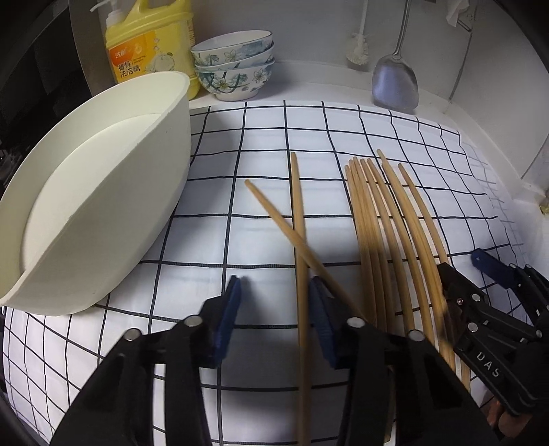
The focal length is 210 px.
Input: Which of these is closer to the viewer: the point at [313, 156] or the point at [356, 217]?
Output: The point at [356, 217].
Input: What margin of depth does the point at [360, 88] have over the point at [285, 297]? A rough figure will do.
Output: Roughly 0.19 m.
Input: How far does the point at [413, 100] lie from the point of view of this shot? A rough figure will do.
Output: Roughly 0.25 m.
Input: Depth of the point at [389, 242] from the viewer? A rough figure will do.
Output: Roughly 0.14 m.
Input: Straight-line distance, the point at [313, 156] to the point at [389, 242]? A rough figure will do.
Output: Roughly 0.11 m.
Input: Checking: how far is the point at [396, 144] from my camera right now? A rough figure will do.
Output: Roughly 0.21 m.
Input: How far is the point at [285, 297] located from the point at [396, 144]? A rough figure will do.
Output: Roughly 0.22 m.
